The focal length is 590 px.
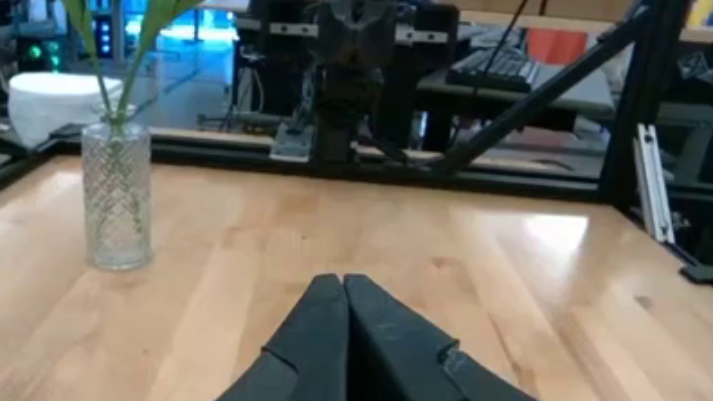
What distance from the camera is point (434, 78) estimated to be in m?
1.21

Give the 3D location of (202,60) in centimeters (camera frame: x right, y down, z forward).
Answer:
(-128.7, -117.2, 476.5)

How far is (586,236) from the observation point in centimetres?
67.4

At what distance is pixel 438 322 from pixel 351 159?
353mm

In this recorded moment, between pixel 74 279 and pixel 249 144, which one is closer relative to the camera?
pixel 74 279

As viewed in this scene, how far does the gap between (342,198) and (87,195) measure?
0.31 metres

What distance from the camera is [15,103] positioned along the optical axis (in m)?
2.17

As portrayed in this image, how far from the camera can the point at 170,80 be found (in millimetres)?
4334

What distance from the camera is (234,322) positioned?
421 millimetres

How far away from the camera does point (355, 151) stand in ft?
2.56

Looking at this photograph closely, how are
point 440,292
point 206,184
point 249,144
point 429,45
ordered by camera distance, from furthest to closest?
1. point 249,144
2. point 206,184
3. point 429,45
4. point 440,292

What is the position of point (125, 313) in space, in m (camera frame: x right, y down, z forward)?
(-0.170, 0.084, 0.411)

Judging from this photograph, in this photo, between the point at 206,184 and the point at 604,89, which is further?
the point at 604,89

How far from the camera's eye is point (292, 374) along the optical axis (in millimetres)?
67

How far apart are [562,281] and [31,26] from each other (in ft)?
15.64

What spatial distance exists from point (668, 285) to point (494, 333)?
225mm

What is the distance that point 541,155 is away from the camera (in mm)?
1029

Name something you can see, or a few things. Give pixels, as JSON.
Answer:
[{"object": "clear vase", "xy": [117, 196]}]
